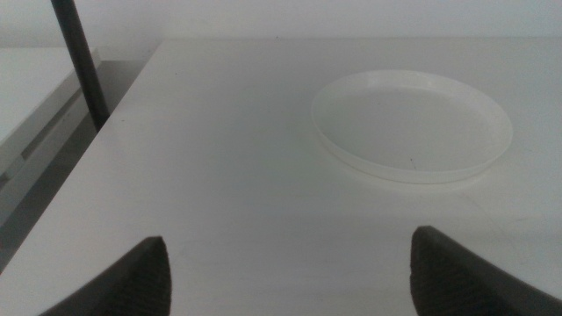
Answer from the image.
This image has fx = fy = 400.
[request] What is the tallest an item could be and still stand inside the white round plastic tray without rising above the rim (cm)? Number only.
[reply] 1.3
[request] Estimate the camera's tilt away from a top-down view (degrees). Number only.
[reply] 52
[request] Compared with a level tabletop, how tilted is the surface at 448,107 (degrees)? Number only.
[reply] 2
